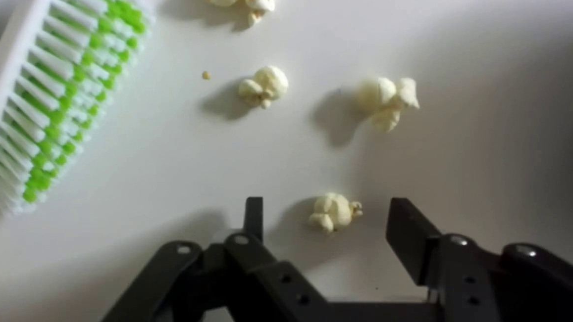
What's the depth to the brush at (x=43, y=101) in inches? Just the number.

5.1

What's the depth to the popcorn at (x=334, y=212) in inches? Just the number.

6.6

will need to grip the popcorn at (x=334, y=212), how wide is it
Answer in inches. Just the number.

0.7

